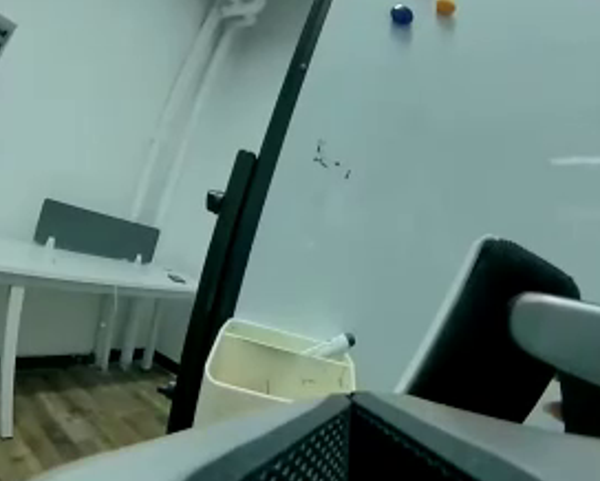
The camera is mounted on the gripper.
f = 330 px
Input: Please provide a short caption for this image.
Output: Tilted view of an office whiteboard
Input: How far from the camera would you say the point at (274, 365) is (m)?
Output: 0.28 m.
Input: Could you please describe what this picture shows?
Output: The picture shows a tilted view of a room with a large whiteboard bearing two round magnets, a cream container holding a marker, and a white desk with a grey divider on a wood-look floor.
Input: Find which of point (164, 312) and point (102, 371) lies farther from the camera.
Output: Point (164, 312).
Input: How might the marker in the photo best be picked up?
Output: Grip its exposed upper end gently.
